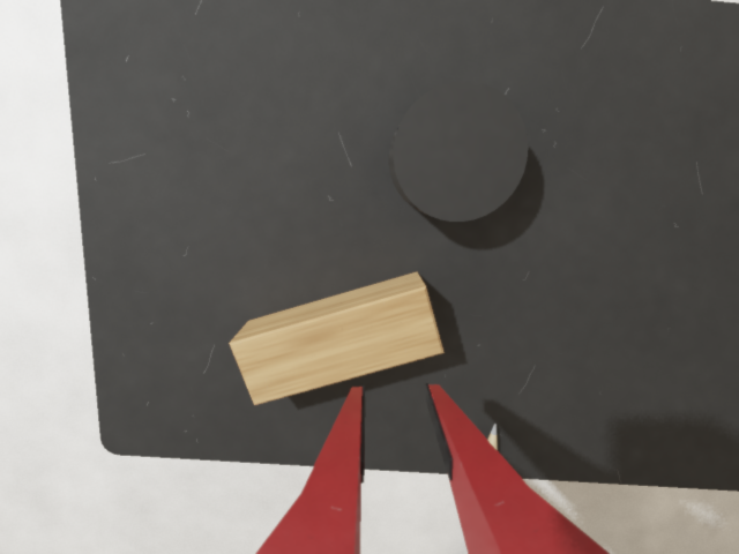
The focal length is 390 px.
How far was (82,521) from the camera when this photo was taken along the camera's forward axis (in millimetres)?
222

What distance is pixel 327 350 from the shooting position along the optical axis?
16.7cm

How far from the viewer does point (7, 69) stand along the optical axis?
0.169m

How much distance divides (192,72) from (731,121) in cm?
24.3

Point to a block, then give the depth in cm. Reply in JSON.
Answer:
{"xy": [337, 338], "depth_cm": 16.6}

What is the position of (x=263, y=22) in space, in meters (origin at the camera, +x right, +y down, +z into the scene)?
(-0.045, -0.109, 0.165)

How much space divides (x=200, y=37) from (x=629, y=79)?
0.620 ft

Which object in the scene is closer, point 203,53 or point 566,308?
point 203,53

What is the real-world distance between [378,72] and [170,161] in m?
0.102

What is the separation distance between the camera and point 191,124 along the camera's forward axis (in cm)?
17.4

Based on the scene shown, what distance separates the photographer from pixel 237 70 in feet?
0.556

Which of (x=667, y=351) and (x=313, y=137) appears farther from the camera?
(x=667, y=351)

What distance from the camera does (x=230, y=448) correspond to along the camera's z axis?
21.2cm

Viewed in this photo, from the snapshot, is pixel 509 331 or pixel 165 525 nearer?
pixel 509 331

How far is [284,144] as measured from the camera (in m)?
0.177

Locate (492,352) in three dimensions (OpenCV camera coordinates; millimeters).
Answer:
(64, 39, 201)

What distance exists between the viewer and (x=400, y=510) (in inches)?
8.78

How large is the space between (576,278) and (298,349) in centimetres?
13.9
